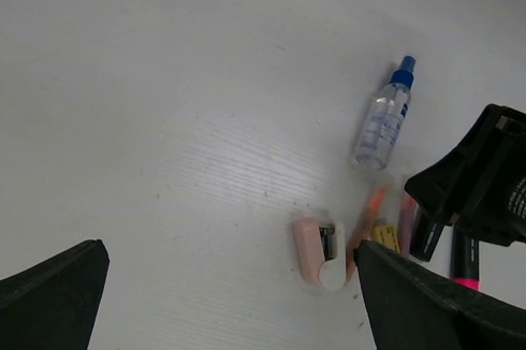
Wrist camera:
1. Give your best guess for how wide the bottle is.
3.5 cm
2. Give the depth of the bottle relative to the camera.
40.7 cm
